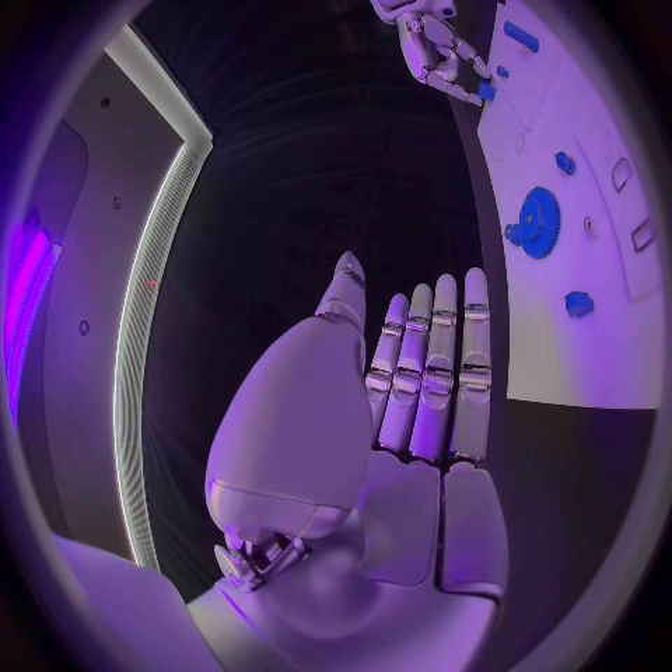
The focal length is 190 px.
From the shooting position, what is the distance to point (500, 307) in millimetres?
202

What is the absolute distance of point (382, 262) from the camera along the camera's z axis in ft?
2.092

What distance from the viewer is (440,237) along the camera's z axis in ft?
1.960

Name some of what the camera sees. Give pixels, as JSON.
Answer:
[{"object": "gear", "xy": [538, 220]}, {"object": "board", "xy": [587, 359]}]

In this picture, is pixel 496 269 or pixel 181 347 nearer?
pixel 496 269

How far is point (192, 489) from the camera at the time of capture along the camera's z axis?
0.750m

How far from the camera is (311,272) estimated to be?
0.693 m

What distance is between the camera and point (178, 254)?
0.885 meters

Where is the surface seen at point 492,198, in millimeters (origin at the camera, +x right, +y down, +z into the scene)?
(227, -165, 202)

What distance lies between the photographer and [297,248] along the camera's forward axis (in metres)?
0.714

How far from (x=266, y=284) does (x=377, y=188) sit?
1.763 feet

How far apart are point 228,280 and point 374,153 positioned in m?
0.787

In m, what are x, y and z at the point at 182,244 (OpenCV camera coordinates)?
(-0.948, -0.448, 0.884)

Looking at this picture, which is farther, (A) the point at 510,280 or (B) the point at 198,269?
(B) the point at 198,269

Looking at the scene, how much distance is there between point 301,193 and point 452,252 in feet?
2.083

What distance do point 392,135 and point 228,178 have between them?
35.04 inches

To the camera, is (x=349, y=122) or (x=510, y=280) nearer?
(x=510, y=280)

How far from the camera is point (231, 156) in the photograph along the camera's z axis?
869mm
